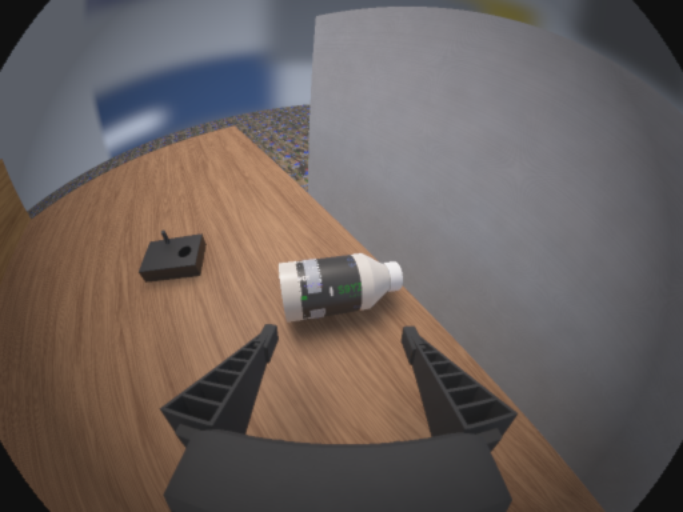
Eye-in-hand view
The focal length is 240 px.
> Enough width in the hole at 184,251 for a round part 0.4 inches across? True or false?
true
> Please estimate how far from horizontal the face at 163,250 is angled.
about 1°
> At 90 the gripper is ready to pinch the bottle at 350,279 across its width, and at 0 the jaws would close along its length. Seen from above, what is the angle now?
about 14°
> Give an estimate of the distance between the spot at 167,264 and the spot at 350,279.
about 8.4 inches
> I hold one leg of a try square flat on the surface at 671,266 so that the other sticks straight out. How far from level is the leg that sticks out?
about 0°
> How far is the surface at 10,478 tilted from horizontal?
about 0°
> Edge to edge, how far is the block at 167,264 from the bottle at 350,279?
about 4.1 inches
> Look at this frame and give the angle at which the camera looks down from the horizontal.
about 47°
